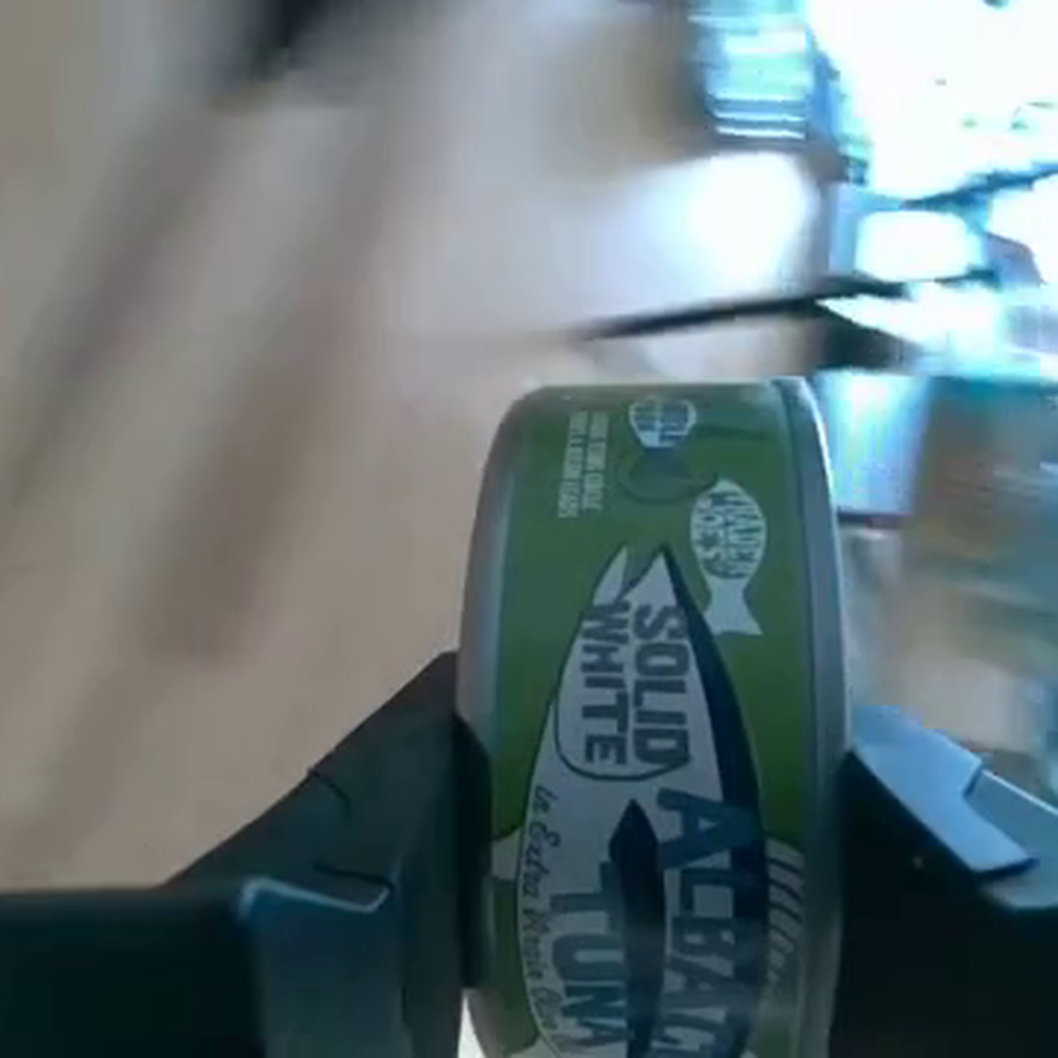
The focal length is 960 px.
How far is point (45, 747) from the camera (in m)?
0.23
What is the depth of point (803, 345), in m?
0.61
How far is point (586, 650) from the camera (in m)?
0.08
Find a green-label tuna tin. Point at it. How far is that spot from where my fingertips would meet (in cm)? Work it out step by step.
Where the fingertips would meet: at (637, 698), depth ≈ 10.9 cm
Green-label tuna tin: at (650, 662), depth ≈ 8.0 cm
Ahead = object depth − fingertip depth = 8.0 − 10.9 = -2.9 cm
Right of the fingertips ≈ -0.2 cm
Down from the fingertips ≈ -0.8 cm
Distance = √(ahead² + right² + down²) = √((-2.9)² + (-0.2)² + (-0.8)²) = 3.0 cm
